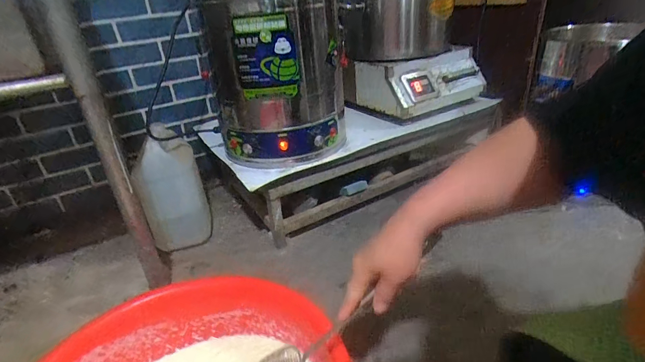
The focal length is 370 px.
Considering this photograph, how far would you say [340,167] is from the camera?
108.9 cm

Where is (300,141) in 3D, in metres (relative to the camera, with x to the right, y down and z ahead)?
(-0.057, -0.105, 0.968)

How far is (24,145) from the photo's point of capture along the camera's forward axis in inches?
44.24

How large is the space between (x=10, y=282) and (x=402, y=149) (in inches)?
48.65

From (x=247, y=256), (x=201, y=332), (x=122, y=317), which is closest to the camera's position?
(x=122, y=317)

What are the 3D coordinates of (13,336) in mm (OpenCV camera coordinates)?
(-750, 378, 889)

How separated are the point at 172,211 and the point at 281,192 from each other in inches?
13.12

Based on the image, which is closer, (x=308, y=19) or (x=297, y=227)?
(x=308, y=19)

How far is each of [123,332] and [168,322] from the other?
76 mm

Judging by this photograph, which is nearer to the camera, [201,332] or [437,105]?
[201,332]

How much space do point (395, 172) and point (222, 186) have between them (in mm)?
667

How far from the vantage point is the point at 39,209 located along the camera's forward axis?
46.30 inches

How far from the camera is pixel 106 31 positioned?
44.28 inches

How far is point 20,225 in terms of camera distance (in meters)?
1.16

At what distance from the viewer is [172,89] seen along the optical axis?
49.48 inches

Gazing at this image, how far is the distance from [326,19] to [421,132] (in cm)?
47.3

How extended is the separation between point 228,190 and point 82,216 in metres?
0.49

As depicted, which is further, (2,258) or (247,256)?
(2,258)

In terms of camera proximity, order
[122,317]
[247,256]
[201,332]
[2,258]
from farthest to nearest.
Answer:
[2,258]
[247,256]
[201,332]
[122,317]

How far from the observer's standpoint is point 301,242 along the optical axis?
3.599ft

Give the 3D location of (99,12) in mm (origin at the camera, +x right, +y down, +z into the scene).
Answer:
(-703, -532, 1158)

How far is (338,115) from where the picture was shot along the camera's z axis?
1077mm

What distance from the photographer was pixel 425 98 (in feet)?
4.02
